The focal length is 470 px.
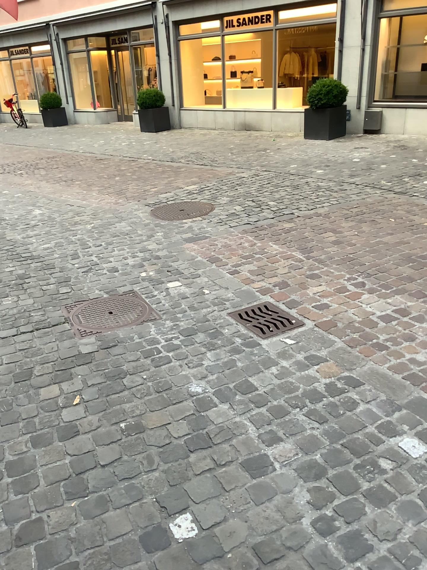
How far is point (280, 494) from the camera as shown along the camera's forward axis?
1.60 m

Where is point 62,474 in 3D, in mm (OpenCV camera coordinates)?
(-547, 711, 1719)

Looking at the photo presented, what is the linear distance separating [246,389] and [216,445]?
0.39 m

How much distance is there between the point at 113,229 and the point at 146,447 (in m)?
3.18

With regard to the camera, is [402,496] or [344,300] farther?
[344,300]

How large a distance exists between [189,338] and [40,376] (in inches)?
31.5

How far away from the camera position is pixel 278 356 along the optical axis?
2.43 meters

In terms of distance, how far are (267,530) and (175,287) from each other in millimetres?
2038

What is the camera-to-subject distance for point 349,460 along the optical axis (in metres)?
1.72

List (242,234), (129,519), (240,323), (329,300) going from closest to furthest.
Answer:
(129,519) → (240,323) → (329,300) → (242,234)

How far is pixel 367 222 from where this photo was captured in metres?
4.40

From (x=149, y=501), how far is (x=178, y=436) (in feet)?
1.08

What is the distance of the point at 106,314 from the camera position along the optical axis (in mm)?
2947

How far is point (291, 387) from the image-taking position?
7.11 feet

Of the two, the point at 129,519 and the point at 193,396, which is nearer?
the point at 129,519

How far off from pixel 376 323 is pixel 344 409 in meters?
0.82

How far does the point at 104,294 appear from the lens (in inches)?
128

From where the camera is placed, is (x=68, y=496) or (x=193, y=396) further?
(x=193, y=396)

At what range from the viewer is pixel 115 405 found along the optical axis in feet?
6.88

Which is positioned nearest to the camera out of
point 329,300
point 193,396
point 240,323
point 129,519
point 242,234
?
point 129,519

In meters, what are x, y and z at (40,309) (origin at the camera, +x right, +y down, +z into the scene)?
(-1.11, 0.20, 3.04)

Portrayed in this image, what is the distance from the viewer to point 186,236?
4.43m

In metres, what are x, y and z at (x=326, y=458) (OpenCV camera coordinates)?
(0.42, 0.66, 1.74)
